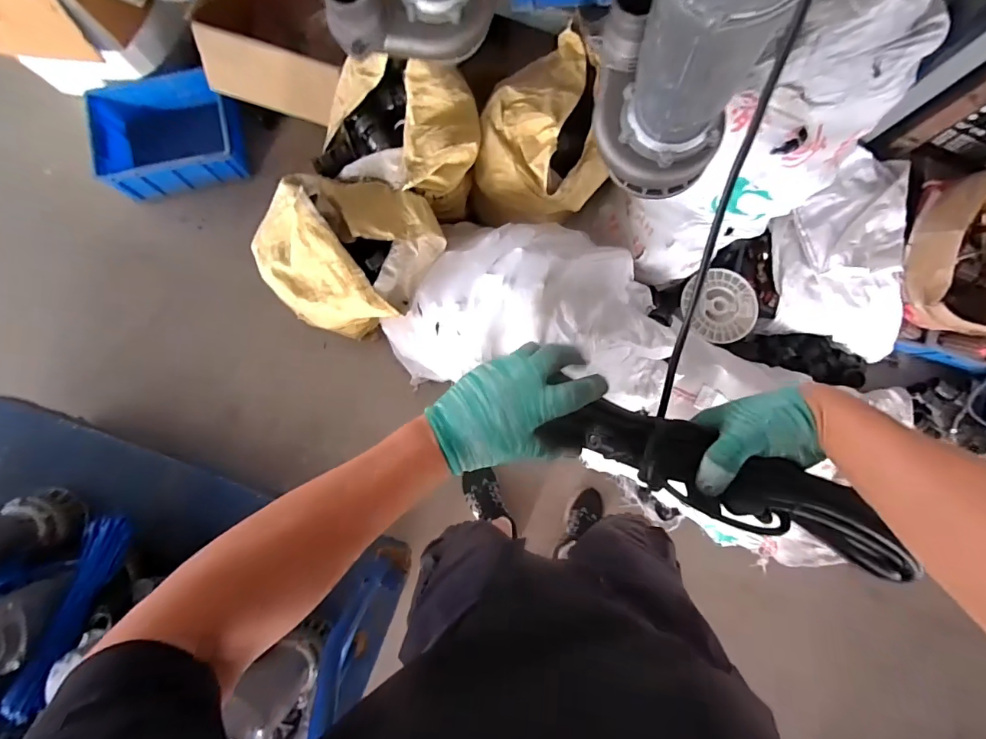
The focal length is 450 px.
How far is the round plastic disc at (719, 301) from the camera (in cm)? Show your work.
Endpoints: (680, 307), (759, 307)
True size: about 21.3 cm
Size in pixels = 759 - 680 = 79 px
Depth = focal length * true size / size in pixels = 450 * 21.3 / 79 = 121.3 cm
